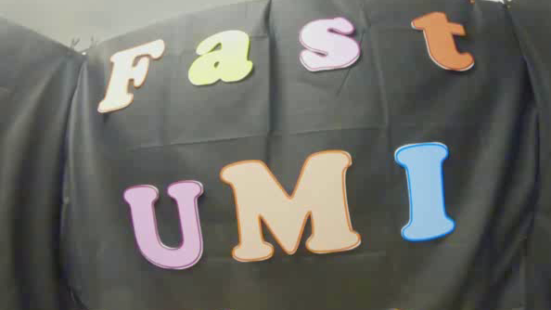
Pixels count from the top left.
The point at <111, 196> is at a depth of 0.917 meters.
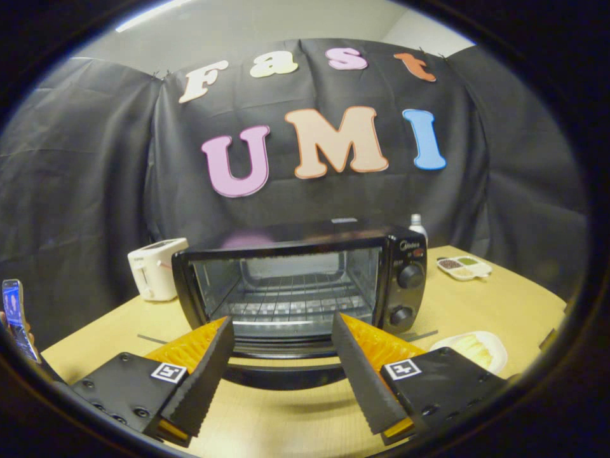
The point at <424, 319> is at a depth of 0.313 meters.
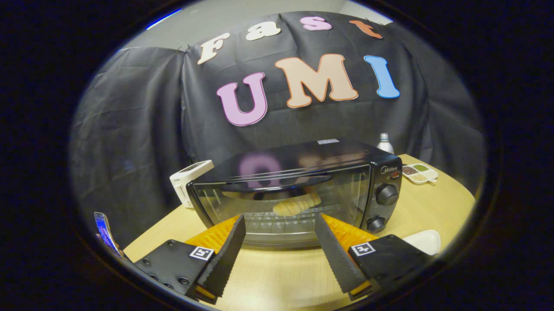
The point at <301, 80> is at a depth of 0.559 meters.
